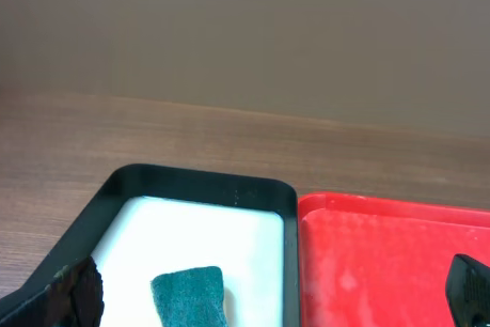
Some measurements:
the sponge vertical offset from gripper line, end-effector frame	down by 0.125 meters
the sponge lateral displacement from the fingertips	left by 0.062 meters
fingertip plane to the sponge	0.107 meters
